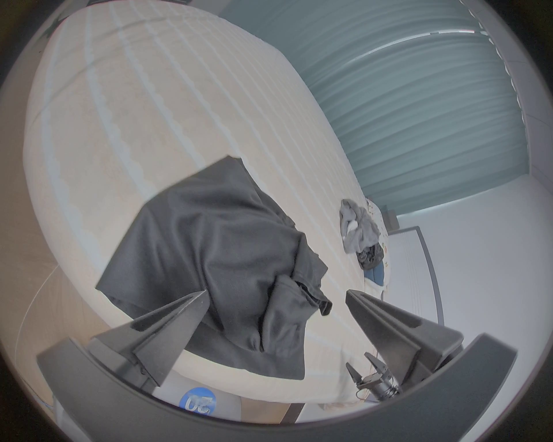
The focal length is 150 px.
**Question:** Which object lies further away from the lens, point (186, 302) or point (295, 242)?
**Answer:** point (295, 242)

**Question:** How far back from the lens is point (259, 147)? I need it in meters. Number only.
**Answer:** 0.269

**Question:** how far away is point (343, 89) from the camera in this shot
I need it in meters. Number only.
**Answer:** 1.027

